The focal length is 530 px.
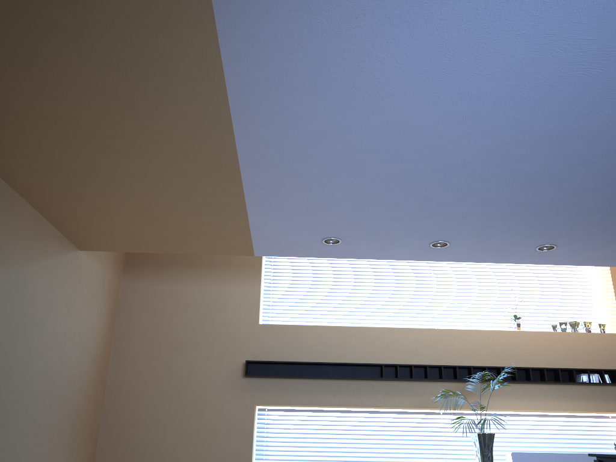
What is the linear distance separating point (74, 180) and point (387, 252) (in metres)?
3.43

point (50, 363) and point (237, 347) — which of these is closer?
point (50, 363)

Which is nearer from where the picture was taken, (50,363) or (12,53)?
(12,53)

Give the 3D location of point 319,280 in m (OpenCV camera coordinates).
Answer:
(0.18, 0.57, 8.49)

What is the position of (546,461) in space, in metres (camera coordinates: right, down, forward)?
(2.89, 2.62, 6.46)

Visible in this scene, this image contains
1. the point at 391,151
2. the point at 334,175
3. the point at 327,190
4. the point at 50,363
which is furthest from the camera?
the point at 50,363

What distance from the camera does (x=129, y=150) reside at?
4.13 metres

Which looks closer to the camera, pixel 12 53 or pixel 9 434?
pixel 12 53

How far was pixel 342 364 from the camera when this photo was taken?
7522mm

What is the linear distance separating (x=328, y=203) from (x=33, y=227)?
290cm

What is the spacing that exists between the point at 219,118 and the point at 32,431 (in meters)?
3.86

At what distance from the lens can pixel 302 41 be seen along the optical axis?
9.70 feet

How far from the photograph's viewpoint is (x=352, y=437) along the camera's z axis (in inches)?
304

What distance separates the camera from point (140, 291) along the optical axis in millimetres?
7955

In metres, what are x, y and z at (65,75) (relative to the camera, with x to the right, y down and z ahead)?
(-1.49, -1.04, 3.28)

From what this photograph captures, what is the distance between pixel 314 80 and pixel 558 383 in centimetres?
630

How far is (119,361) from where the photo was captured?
7596mm

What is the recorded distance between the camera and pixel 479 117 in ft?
11.9

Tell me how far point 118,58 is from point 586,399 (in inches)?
300

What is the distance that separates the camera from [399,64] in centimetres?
312

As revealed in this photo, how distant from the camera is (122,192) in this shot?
4.85m

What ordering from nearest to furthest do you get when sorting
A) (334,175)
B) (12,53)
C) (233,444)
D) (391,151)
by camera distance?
(12,53) < (391,151) < (334,175) < (233,444)

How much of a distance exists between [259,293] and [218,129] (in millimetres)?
4479
